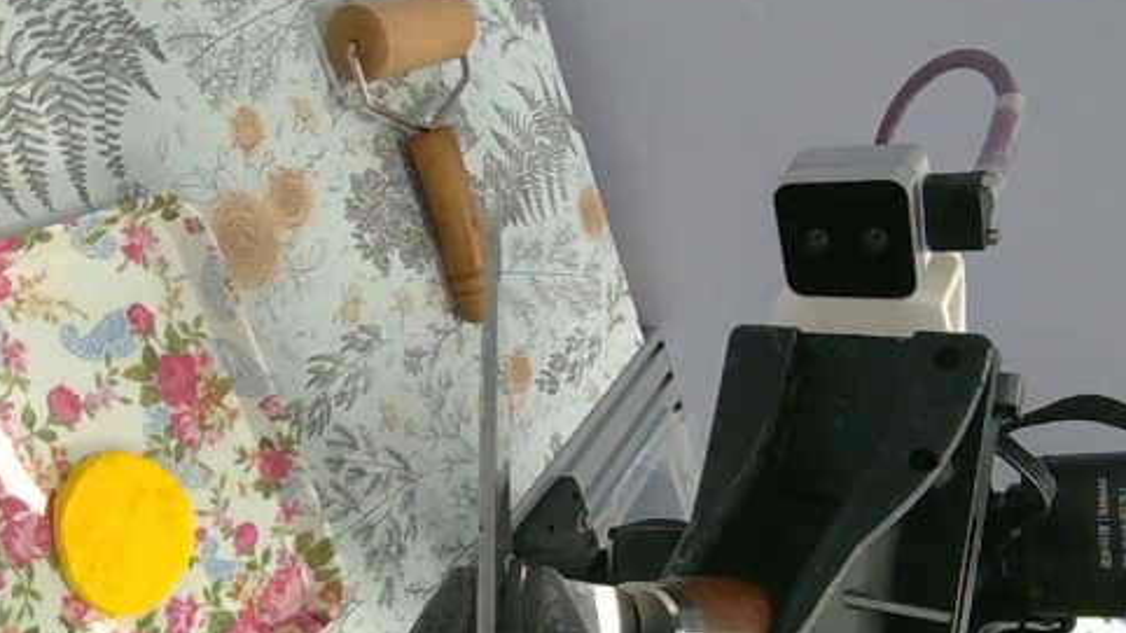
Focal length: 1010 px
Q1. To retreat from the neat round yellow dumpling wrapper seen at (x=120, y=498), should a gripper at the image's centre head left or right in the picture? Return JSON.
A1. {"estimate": "right"}

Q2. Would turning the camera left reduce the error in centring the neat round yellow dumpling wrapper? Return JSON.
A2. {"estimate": "yes"}

